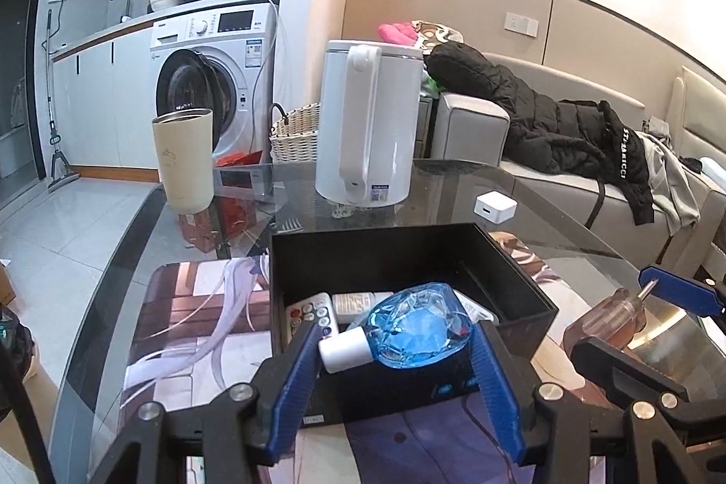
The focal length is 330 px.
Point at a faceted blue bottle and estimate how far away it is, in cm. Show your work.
Position in the image: (421, 324)
Endpoints: (381, 302), (407, 368)
Apparent size = sqrt((407 - 381)^2 + (368 - 302)^2) = 71 px
True size: about 2.7 cm
Distance = focal length * true size / apparent size = 330 * 2.7 / 71 = 12.5 cm
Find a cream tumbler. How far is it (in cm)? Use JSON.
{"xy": [182, 134], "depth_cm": 31.9}
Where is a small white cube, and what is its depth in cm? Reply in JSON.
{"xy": [496, 207], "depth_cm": 45.7}
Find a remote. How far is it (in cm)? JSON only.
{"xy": [317, 310], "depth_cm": 24.8}
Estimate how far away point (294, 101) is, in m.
1.113
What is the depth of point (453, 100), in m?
0.967
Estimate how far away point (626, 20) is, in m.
1.204
